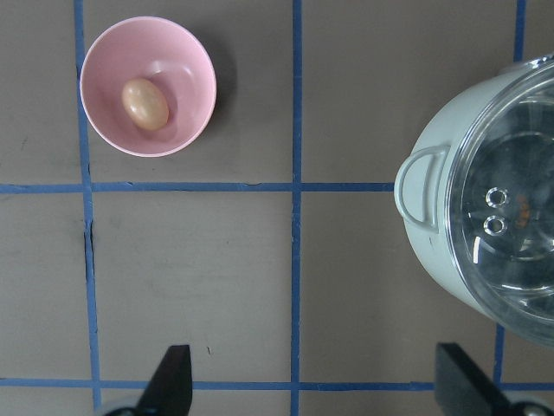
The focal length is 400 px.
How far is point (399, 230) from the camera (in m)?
0.456
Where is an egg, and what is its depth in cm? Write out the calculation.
Location: (144, 104)
Edge pixels: (127, 82), (163, 126)
Span in pixels = sqrt((163 - 127)^2 + (126 - 82)^2) = 57 px
Physical span ≈ 5.8 cm
Depth = focal length * physical span / span in pixels = 400 * 5.8 / 57 = 40.7 cm
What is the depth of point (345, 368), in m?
0.473
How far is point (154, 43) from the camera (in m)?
0.415
